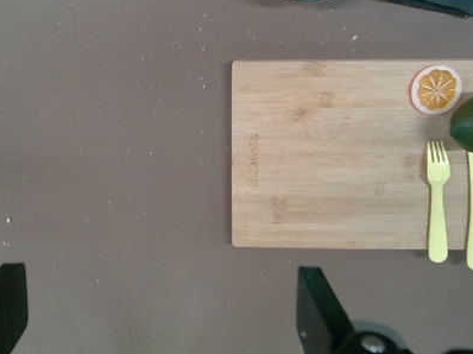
> How far does the TCP still need to travel forward to reach the level of the wooden cutting board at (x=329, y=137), in cm?
Approx. 38.0 centimetres
> I need to center on the wooden cutting board. Shift left or right?
Right
